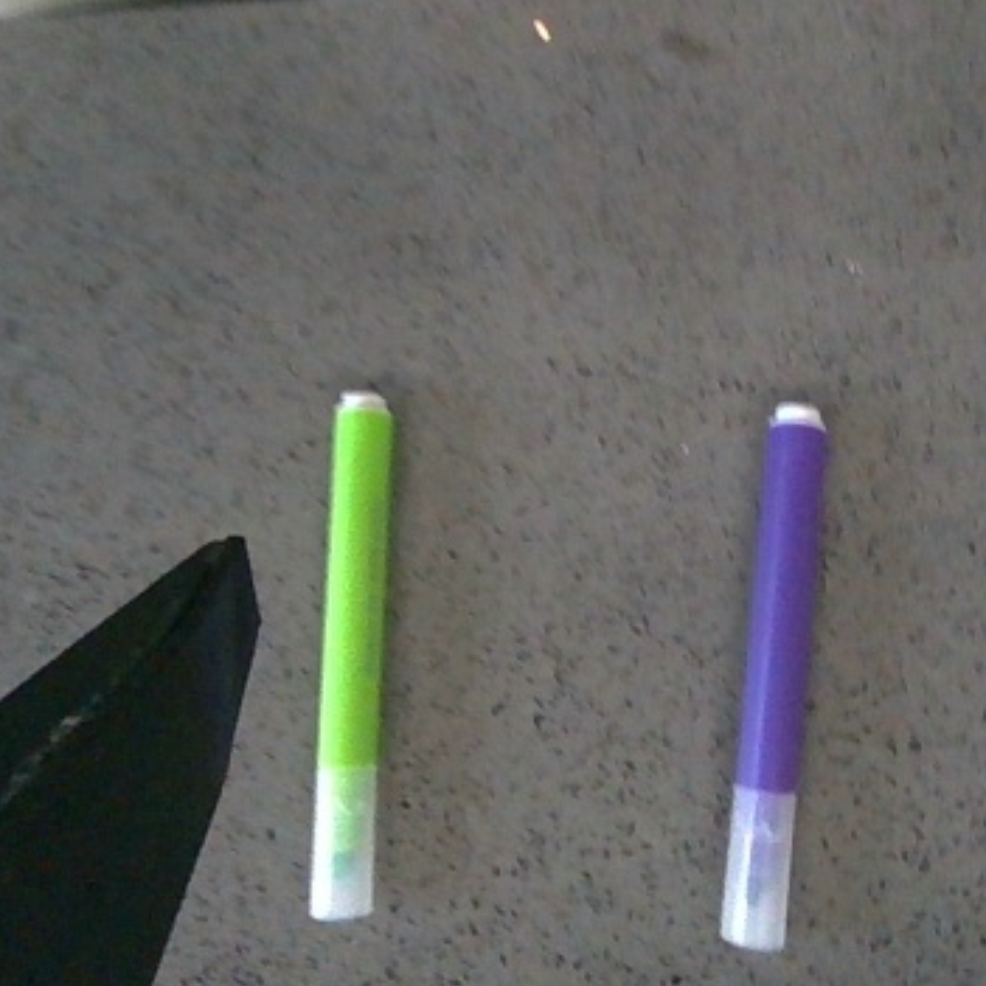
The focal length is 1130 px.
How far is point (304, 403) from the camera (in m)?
0.318
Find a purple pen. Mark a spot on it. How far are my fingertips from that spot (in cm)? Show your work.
Where the fingertips would meet: at (687, 585), depth ≈ 10.2 cm
Purple pen: at (754, 903), depth ≈ 26.1 cm
Ahead = object depth − fingertip depth = 26.1 − 10.2 = 15.9 cm
Right of the fingertips ≈ 3.0 cm
Down from the fingertips ≈ 10.8 cm
Distance = √(ahead² + right² + down²) = √(15.9² + 3.0² + 10.8²) = 19.5 cm
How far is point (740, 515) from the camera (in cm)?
29.7
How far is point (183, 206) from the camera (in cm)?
34.1
